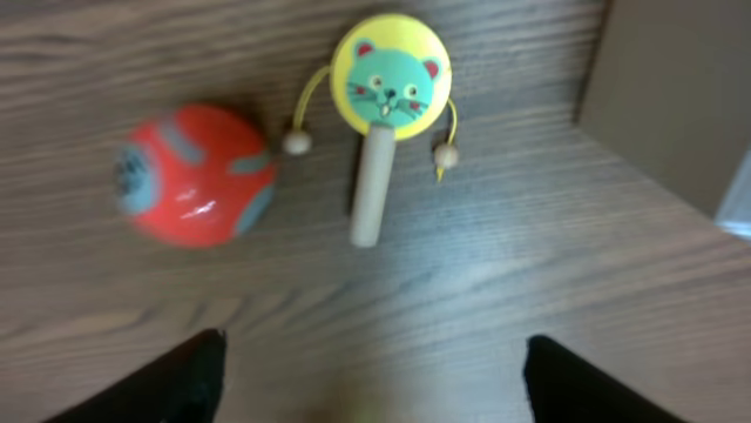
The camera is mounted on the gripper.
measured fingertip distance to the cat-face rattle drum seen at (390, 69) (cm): 11
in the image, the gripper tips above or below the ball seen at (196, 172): below
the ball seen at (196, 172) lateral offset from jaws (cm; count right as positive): -6
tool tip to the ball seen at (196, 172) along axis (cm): 6
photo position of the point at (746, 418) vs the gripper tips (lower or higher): lower
